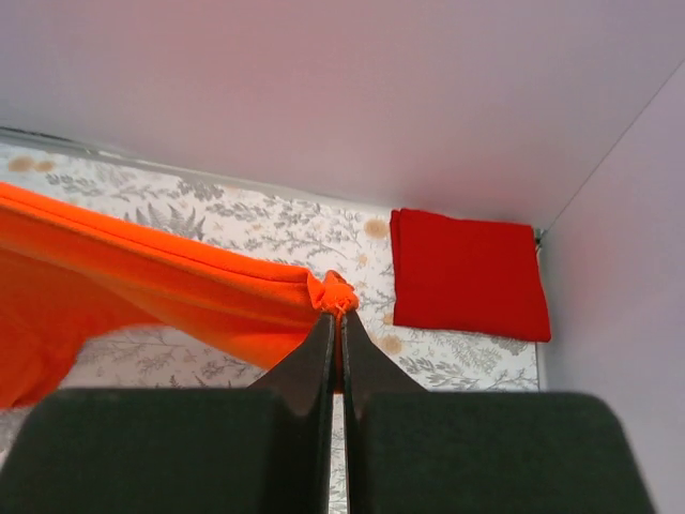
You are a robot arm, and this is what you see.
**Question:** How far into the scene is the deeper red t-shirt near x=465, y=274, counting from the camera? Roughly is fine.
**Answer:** 0.62 m

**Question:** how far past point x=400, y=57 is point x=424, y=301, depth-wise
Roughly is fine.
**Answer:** 0.08 m

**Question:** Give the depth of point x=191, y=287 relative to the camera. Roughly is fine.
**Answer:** 0.18 m

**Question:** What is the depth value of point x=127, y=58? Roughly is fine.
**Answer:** 0.59 m

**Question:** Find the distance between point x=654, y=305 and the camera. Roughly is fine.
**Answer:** 0.44 m

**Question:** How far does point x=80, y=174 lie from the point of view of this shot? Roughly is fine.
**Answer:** 0.70 m

